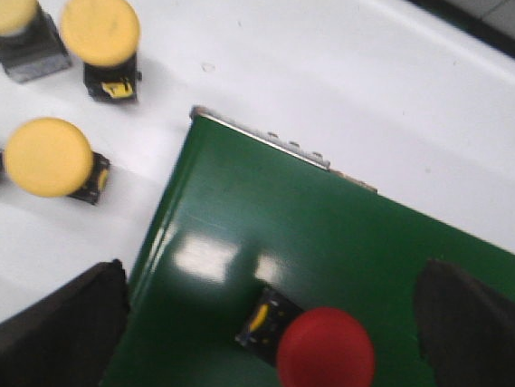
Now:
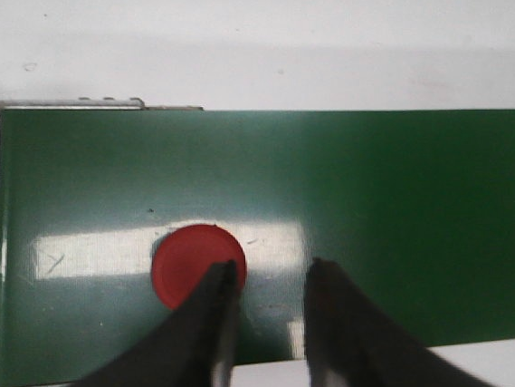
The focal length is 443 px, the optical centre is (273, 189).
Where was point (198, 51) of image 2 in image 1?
[362, 118]
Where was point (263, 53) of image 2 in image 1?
[419, 146]
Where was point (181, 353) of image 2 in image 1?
on the gripper
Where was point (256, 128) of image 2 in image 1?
[418, 230]
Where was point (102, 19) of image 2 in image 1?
[290, 52]
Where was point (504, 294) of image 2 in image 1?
out of view
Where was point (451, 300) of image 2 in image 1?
out of view
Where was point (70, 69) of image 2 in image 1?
[243, 85]
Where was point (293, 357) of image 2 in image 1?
out of view
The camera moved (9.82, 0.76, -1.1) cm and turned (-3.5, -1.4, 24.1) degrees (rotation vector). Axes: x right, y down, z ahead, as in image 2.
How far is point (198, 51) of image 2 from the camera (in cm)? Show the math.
Match in image 1: (362, 118)
Lens distortion: small
Without the rotation = (362, 118) rotated by (3.5, 1.4, -24.1) degrees = (331, 57)
Parallax in x = 331 - 198 = 133 px
Pixels from centre = 331 - 273 = 58 px
Depth = (focal length * move right - pixels from centre * move ahead) / parallax = (443 * 9.82 - 58 * (-1.1)) / 133 = (4350.26 - (-63.8)) / 133 = 4414.06 / 133 = 33.2 cm
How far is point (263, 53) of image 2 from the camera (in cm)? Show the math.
Match in image 1: (419, 146)
Lens distortion: small
Without the rotation = (419, 146) rotated by (3.5, 1.4, -24.1) degrees = (396, 59)
Parallax in x = 396 - 263 = 133 px
Pixels from centre = 396 - 273 = 123 px
Depth = (focal length * move right - pixels from centre * move ahead) / parallax = (443 * 9.82 - 123 * (-1.1)) / 133 = (4350.26 - (-135.3)) / 133 = 4485.56 / 133 = 33.7 cm
